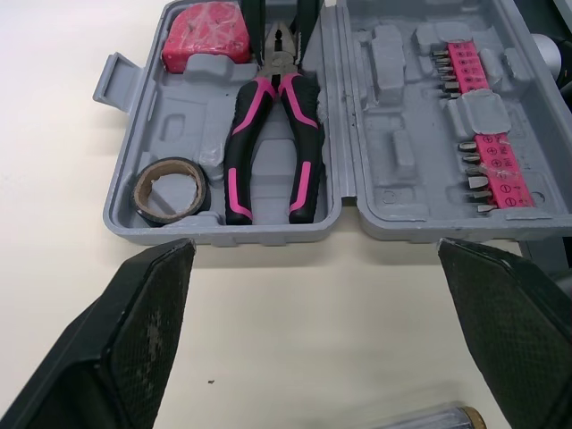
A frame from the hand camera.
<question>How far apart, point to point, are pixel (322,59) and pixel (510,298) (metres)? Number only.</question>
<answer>0.20</answer>
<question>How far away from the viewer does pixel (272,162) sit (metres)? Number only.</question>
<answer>0.21</answer>
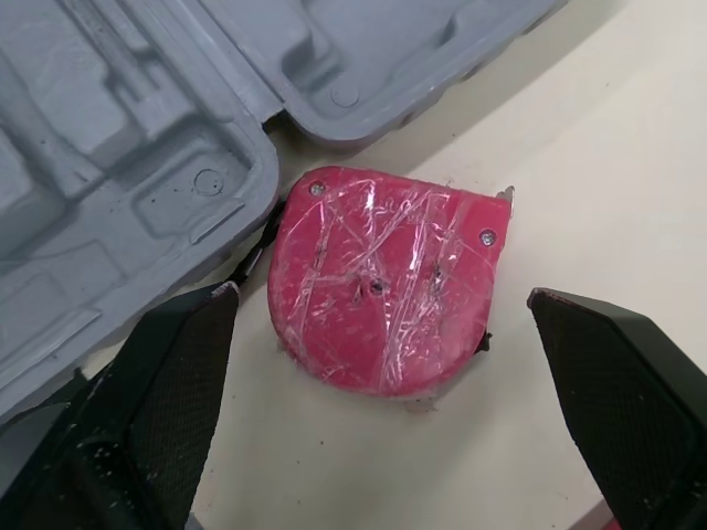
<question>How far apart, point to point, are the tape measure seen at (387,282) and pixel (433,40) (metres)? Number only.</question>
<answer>0.08</answer>
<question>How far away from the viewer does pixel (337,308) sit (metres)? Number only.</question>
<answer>0.11</answer>
